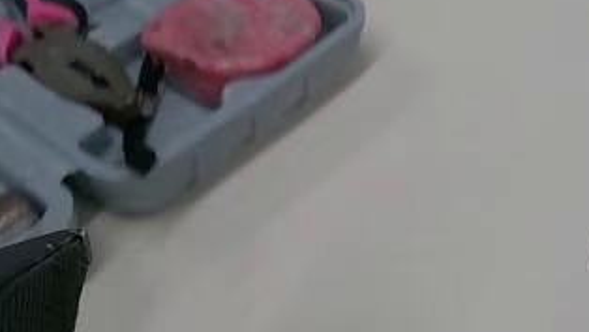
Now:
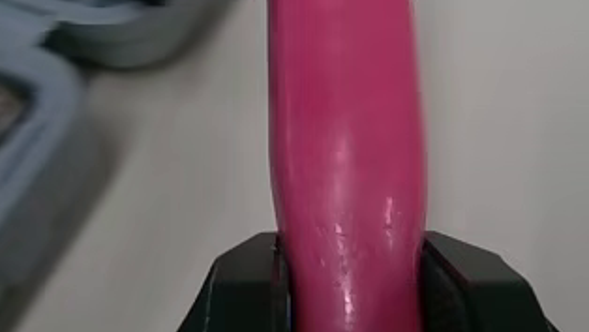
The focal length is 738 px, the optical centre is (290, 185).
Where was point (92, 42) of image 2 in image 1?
[99, 188]
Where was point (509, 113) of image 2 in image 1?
[369, 314]
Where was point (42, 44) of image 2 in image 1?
[62, 180]
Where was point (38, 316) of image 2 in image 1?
out of view
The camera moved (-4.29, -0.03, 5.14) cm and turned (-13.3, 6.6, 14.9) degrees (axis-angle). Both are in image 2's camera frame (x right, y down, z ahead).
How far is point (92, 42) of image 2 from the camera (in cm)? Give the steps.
Match in image 1: (99, 188)
Lens distortion: small
With the camera's turn undone = (99, 188) rotated by (13.3, -6.6, -14.9) degrees = (-14, 77)
Disparity in x = -14 - 92 = -106 px
Pixels from centre = -14 - 290 = -304 px
Depth = (focal length × move right - pixels from centre × move ahead) / disparity = (738 × (-4.29) - (-304) × 5.14) / (-106) = (-3166.02 - (-1562.56)) / (-106) = -1603.46 / (-106) = 15.1 cm
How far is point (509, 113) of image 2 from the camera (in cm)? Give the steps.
Match in image 1: (369, 314)
Lens distortion: small
With the camera's turn undone = (369, 314) rotated by (13.3, -6.6, -14.9) degrees = (292, 130)
Disparity in x = 292 - 509 = -217 px
Pixels from centre = 292 - 290 = 2 px
Depth = (focal length × move right - pixels from centre × move ahead) / disparity = (738 × (-4.29) - 2 × 5.14) / (-217) = (-3166.02 - 10.28) / (-217) = -3176.3 / (-217) = 14.6 cm
